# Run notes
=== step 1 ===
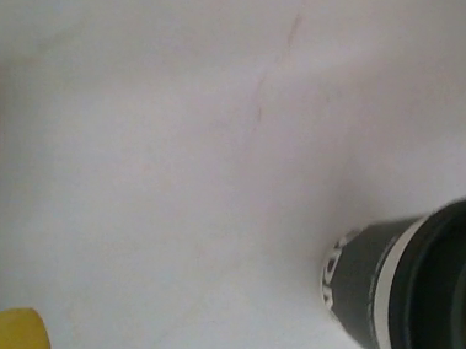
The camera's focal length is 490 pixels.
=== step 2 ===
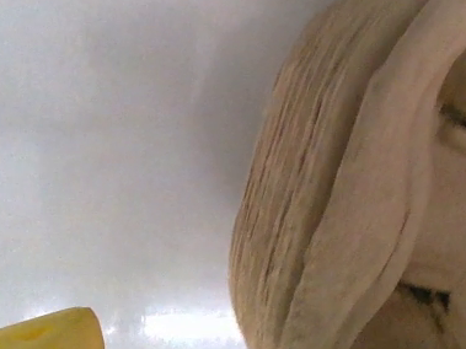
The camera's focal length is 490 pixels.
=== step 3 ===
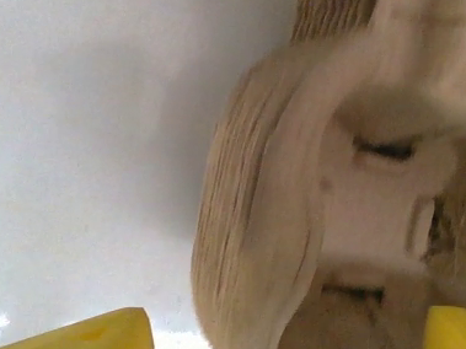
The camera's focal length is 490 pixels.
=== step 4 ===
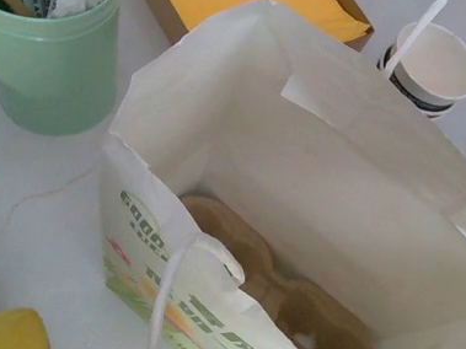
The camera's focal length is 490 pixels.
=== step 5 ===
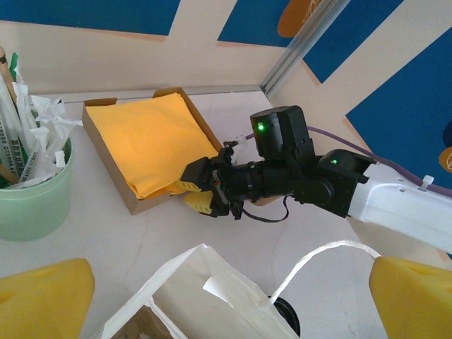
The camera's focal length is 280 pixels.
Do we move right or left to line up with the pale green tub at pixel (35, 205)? Left
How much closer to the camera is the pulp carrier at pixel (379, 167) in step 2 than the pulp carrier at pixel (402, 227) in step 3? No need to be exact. 8 cm
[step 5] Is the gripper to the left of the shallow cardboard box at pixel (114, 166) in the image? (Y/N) N
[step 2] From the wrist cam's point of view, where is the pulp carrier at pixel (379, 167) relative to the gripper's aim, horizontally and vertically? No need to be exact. 1 cm to the right; 4 cm up
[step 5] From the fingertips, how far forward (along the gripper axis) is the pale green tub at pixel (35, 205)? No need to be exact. 19 cm
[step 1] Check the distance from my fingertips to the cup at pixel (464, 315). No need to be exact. 9 cm
